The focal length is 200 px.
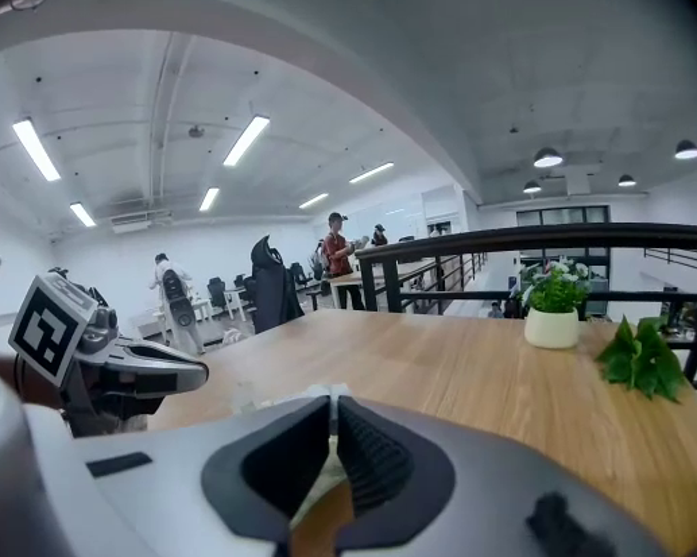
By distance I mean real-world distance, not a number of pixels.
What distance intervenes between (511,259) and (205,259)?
28.503 ft

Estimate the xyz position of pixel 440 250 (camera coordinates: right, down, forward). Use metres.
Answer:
(0.363, -0.115, 0.779)

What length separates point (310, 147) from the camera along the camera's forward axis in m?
4.106

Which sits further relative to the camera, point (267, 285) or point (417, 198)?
point (417, 198)

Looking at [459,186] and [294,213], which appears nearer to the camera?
[459,186]

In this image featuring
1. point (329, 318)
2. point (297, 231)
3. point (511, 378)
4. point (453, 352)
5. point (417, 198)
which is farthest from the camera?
point (297, 231)

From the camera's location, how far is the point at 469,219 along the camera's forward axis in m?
4.664

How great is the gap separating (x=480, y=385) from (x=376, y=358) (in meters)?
0.234

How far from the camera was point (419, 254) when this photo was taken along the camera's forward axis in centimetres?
84.1

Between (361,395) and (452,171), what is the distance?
149.31 inches

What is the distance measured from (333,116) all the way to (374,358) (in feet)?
14.092

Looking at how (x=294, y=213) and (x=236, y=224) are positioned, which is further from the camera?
(x=294, y=213)

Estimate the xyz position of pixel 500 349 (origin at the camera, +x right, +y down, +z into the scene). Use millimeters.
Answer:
(341, 151, 381)

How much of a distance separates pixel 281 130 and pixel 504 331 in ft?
14.472

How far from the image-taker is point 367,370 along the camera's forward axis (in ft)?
1.358

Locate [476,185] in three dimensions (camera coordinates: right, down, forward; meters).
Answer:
(3.148, -2.323, 4.443)

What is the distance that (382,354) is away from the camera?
0.473m

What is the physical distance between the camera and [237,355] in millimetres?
577

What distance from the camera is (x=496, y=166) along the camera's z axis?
4422 mm

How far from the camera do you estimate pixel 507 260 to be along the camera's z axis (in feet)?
17.713

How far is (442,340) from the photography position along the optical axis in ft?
1.592

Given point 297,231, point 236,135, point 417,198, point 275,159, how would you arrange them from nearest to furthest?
point 236,135, point 275,159, point 417,198, point 297,231

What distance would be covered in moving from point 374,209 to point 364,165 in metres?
1.214
